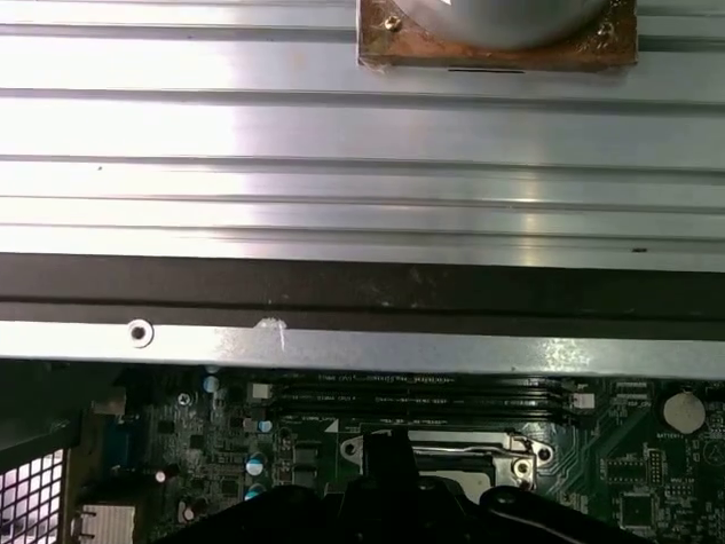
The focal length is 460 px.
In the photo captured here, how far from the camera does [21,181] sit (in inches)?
10.22

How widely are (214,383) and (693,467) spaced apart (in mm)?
235

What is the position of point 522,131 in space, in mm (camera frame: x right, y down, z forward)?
(92, -81, 261)

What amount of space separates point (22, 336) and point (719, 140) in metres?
0.335

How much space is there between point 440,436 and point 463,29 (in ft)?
0.703

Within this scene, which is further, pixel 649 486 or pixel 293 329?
pixel 649 486

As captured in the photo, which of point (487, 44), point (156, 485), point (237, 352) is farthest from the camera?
point (487, 44)

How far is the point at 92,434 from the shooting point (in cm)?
19.9

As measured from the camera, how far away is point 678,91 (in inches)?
10.33

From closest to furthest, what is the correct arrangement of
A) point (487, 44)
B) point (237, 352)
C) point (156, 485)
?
1. point (237, 352)
2. point (156, 485)
3. point (487, 44)

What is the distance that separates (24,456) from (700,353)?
0.671ft

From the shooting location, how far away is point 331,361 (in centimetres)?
7.7

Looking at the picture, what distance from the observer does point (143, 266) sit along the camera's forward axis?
0.077 m

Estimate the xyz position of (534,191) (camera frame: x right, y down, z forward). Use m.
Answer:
(0.098, -0.046, 0.260)

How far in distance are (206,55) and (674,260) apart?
29.2 centimetres

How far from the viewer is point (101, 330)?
7.8cm

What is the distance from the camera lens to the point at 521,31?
24.5 centimetres

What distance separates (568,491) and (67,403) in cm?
22.0

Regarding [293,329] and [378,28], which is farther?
[378,28]

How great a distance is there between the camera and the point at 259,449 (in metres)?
0.219

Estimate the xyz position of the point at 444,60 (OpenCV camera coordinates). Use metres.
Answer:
(0.046, -0.119, 0.256)

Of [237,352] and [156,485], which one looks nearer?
[237,352]

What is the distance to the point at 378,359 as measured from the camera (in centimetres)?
7.7
